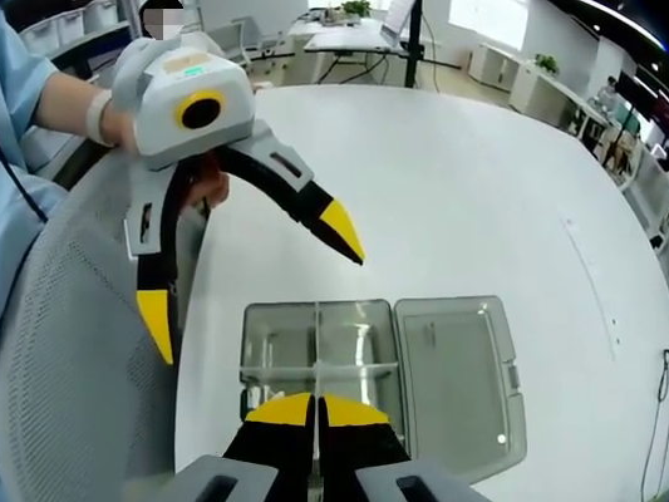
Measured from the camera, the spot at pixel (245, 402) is 16 cm away.
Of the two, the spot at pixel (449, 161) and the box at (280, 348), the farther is the spot at pixel (449, 161).
